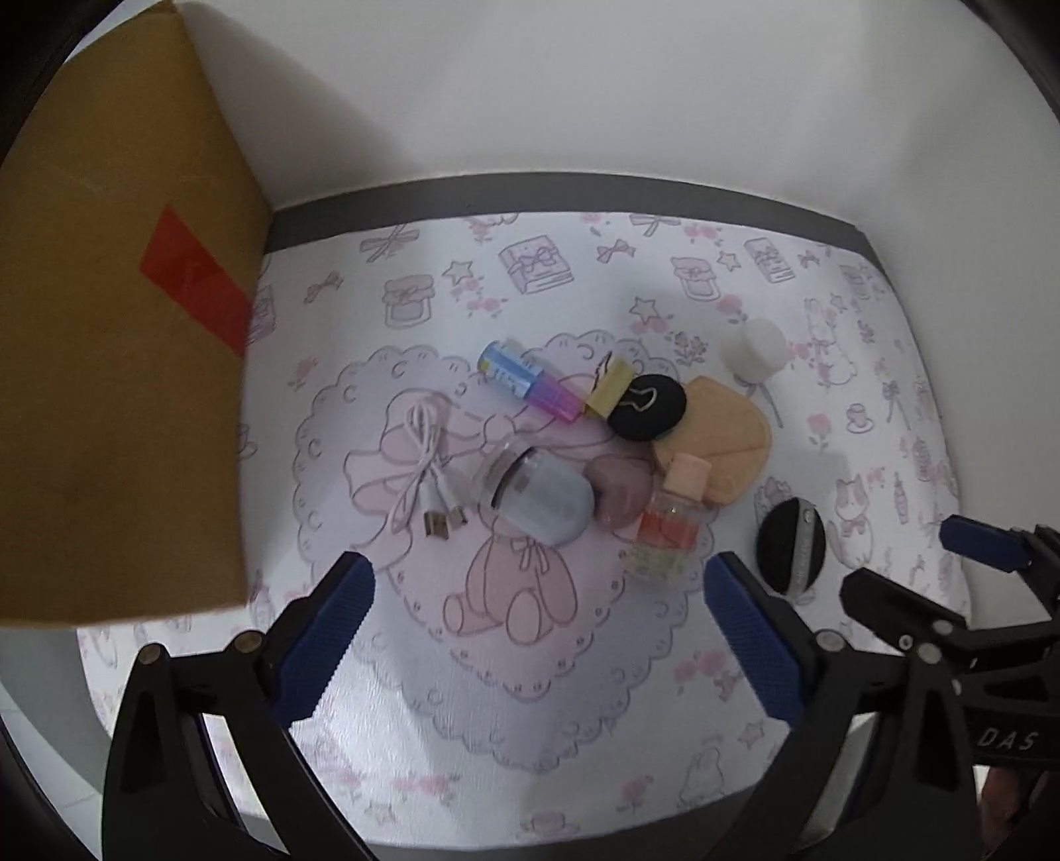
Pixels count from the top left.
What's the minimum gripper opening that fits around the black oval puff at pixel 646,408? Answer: 0.031 metres.
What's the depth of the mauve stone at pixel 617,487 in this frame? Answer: 0.191 metres.
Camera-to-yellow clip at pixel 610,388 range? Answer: 0.202 metres.
